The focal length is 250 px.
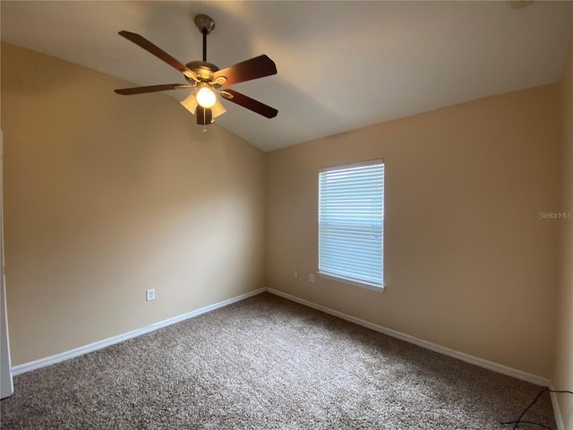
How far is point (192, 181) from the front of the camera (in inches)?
128

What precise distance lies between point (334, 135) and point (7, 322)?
364 cm

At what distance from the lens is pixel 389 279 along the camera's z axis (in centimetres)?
279

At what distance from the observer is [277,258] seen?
4.05 metres

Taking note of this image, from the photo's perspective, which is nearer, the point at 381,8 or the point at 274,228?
the point at 381,8

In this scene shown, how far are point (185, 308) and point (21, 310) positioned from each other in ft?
4.96

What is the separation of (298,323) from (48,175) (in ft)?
9.74

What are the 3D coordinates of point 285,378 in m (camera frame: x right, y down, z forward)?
(-0.01, 1.37, 2.10)

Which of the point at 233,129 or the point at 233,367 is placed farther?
the point at 233,129

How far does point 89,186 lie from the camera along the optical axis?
2.48 meters

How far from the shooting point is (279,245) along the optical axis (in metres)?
4.01

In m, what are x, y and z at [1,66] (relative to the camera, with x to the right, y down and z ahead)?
(-2.31, -1.20, 2.03)

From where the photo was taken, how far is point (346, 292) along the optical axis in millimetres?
3195

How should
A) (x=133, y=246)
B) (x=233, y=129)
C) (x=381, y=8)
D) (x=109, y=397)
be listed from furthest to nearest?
(x=233, y=129)
(x=133, y=246)
(x=109, y=397)
(x=381, y=8)

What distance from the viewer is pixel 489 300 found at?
2197mm

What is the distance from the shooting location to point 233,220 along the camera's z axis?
3760mm

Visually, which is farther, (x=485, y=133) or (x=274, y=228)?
(x=274, y=228)

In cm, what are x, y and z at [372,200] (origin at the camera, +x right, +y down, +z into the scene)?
(100, -17, 293)

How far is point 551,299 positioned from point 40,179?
433 centimetres

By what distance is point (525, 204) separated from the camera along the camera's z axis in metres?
2.02

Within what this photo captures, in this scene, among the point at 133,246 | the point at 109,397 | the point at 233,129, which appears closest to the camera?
the point at 109,397

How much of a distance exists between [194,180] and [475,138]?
10.1 ft

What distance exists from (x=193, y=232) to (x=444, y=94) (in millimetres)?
3123
